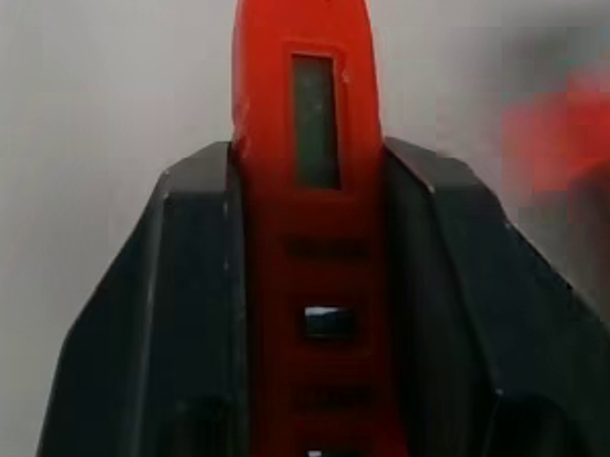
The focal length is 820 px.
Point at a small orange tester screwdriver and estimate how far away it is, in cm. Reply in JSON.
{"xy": [306, 115], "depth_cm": 8.6}
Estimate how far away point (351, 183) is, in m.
0.084
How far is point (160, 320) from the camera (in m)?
0.065
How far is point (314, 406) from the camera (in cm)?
7.8
